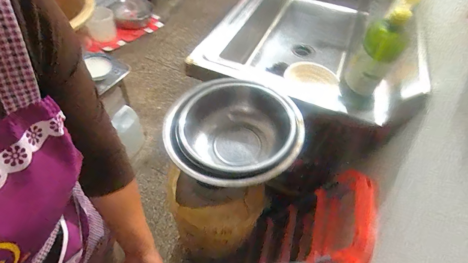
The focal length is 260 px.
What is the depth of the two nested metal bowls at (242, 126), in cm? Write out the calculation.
Endpoints: (161, 133), (305, 133)
Real size: about 34.9 cm
Apparent size = 305 - 161 = 144 px
Depth = focal length * real size / apparent size = 260 * 34.9 / 144 = 63.0 cm
